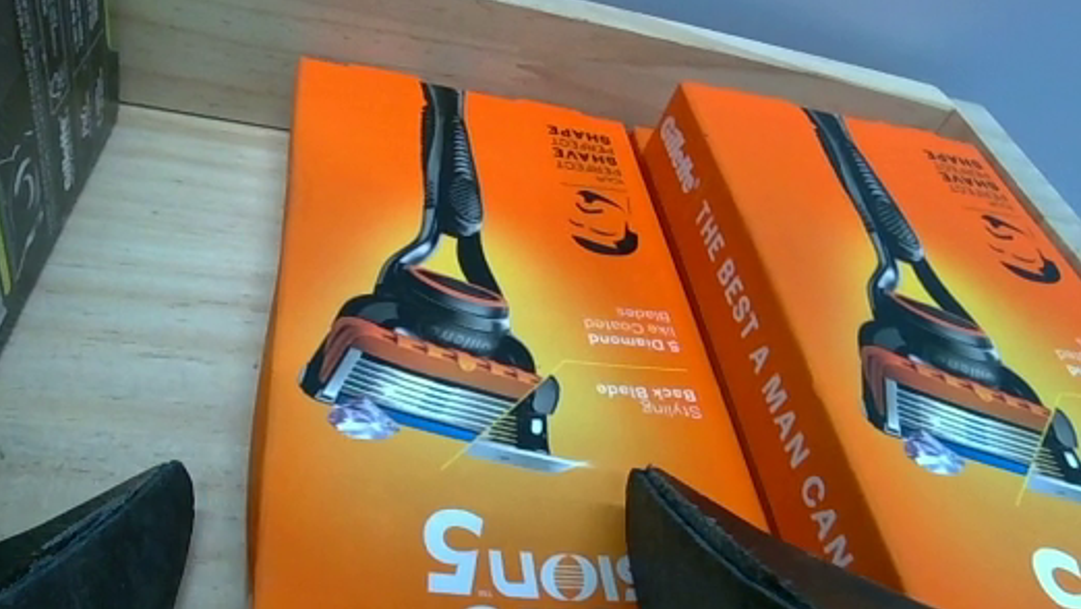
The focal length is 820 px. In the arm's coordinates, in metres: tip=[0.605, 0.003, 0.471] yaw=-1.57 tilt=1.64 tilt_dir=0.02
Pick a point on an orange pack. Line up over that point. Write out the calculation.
Orange pack: pixel (901, 326)
Spot straight below the gripper: (411, 479)
Error right in the picture ≈ 0.101 m
Error up in the picture ≈ 0.041 m
Picture right, in the arm's axes = (cos(yaw), sin(yaw)) = (cos(-1.57), sin(-1.57)) = (0.001, -1.000)
Picture up, in the arm's axes = (-sin(yaw), cos(yaw)) = (1.000, 0.001)
Move = error right × picture right + error up × picture up = 0.101 × (0.001, -1.000) + 0.041 × (1.000, 0.001) = (0.041, -0.101) m
New position = tip + move = (0.605, 0.003) + (0.041, -0.101) = (0.646, -0.098) m
Distance to move = √(0.041² + (-0.101)²) = 0.109 m
Already lined up (within 0.02 m)? 0.109 ≥ 0.02, so no
